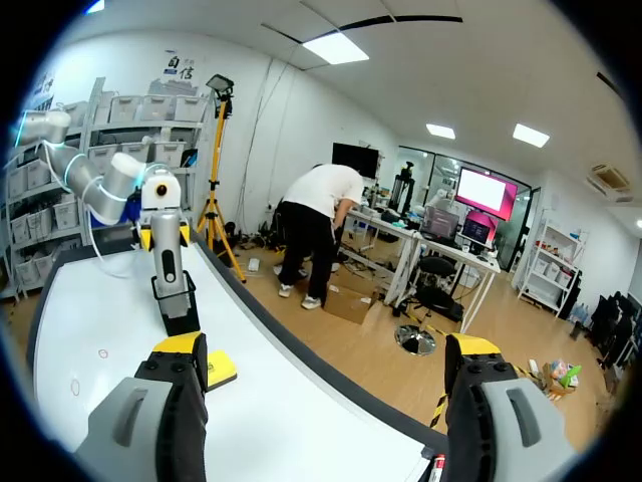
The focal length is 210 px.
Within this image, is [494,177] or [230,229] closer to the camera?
[494,177]

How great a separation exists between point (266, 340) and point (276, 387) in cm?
10.4

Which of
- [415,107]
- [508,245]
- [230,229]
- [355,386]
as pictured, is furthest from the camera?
[508,245]

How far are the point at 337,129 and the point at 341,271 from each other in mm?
2664

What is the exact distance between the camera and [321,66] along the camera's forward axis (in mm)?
2326

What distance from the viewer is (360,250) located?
3.114m

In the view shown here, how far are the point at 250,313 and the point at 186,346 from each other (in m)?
0.379

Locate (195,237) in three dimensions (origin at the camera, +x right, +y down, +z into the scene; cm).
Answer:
(-51.1, -3.2, 71.3)

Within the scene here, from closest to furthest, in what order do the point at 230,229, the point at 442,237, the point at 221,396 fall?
the point at 221,396, the point at 442,237, the point at 230,229

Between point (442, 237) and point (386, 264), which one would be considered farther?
point (386, 264)

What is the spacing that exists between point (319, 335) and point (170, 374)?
1509 millimetres

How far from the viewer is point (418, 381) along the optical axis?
1107 millimetres

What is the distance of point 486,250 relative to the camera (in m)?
1.510

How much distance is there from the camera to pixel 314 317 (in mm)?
1605

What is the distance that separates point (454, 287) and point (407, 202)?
2.698m

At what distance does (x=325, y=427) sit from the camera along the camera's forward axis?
8.54 inches

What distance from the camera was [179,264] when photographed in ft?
0.916

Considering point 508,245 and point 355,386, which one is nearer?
point 355,386

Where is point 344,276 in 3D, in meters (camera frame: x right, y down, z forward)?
(0.167, 0.280, 1.902)

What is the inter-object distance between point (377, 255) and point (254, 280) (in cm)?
196.6

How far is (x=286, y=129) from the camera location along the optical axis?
2.687 meters

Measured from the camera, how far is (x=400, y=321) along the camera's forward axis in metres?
1.729

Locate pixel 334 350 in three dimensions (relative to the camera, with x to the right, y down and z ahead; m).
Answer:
(0.057, 0.715, 1.316)
